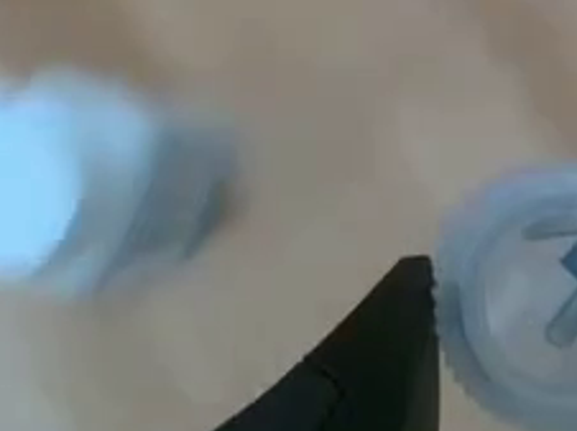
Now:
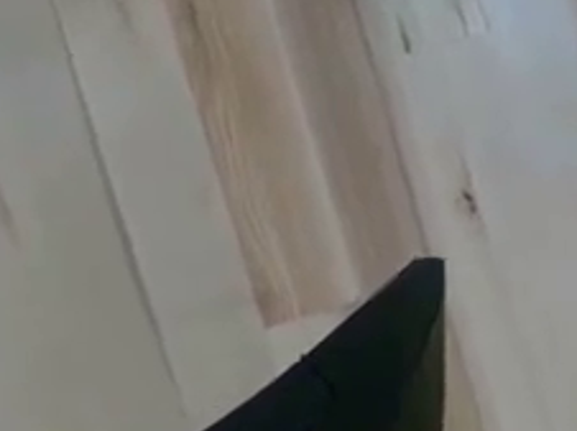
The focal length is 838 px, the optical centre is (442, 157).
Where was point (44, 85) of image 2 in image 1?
[364, 207]
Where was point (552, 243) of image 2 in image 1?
out of view
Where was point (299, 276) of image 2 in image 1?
out of view
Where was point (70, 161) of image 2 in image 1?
hidden
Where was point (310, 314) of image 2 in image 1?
out of view
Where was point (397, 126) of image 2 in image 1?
out of view
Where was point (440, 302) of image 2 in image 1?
on the gripper
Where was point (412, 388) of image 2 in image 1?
on the gripper
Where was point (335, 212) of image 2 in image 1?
out of view
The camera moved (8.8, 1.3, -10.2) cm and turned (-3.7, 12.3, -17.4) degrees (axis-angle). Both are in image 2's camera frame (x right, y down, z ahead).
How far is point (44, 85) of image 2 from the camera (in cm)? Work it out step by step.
Match in image 1: (364, 207)
Lens distortion: small
Corrected for the turn = (364, 207) rotated by (3.7, -12.3, 17.4) degrees = (175, 100)
Parallax in x = 175 - 44 = 131 px
Pixels from centre = 175 - 442 = -267 px
Depth = (focal length * move right - pixels from centre * move ahead) / parallax = (838 * 8.8 - (-267) * (-10.2)) / 131 = (7374.4 - 2723.4) / 131 = 4651 / 131 = 35.5 cm
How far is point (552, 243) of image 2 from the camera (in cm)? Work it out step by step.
Match in image 1: out of view, so can't triangulate
Estimated depth ~ 37.6 cm
